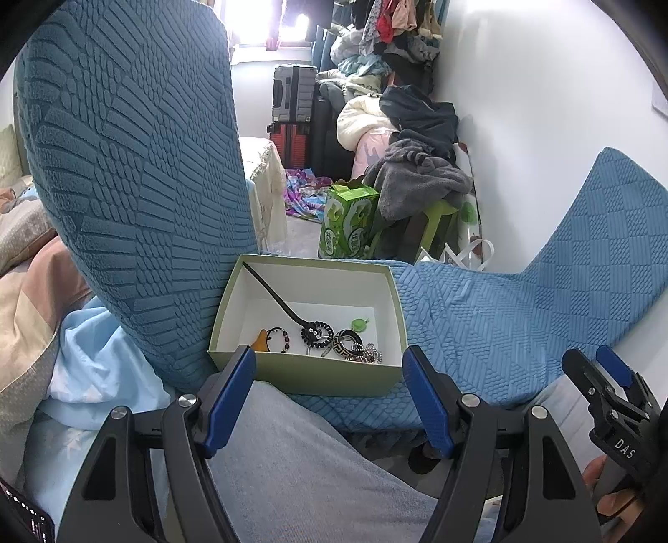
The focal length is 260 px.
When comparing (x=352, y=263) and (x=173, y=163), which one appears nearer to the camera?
(x=173, y=163)

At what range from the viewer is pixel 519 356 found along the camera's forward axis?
429mm

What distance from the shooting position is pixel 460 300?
0.521 m

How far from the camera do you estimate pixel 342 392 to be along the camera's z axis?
1.124 ft

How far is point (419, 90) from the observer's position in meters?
0.916

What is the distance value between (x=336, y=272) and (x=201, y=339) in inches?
9.16

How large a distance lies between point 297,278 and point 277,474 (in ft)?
1.017

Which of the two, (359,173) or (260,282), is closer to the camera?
(260,282)

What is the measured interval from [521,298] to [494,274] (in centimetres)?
10.8

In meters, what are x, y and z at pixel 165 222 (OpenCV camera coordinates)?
(-0.161, -0.057, 0.213)

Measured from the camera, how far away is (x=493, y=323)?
1.600 ft

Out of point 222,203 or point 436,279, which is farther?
point 436,279

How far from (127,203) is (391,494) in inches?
13.23

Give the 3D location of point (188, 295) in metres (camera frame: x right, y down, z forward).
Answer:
(-0.158, 0.017, 0.260)

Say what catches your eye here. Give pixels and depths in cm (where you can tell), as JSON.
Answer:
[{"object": "blue upright cushion", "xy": [134, 176], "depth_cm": 15.6}, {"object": "black coil hair tie", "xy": [318, 334]}, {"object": "green carton", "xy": [349, 224], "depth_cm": 101.1}, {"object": "blue textured cushion", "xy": [480, 334], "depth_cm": 46.2}, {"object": "small green charm", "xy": [359, 324], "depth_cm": 44.7}, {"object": "open pale green box", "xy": [292, 378], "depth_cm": 31.4}]

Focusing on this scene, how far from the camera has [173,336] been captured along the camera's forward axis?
0.218m

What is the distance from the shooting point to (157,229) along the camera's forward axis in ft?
0.659

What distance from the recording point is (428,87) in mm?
1136
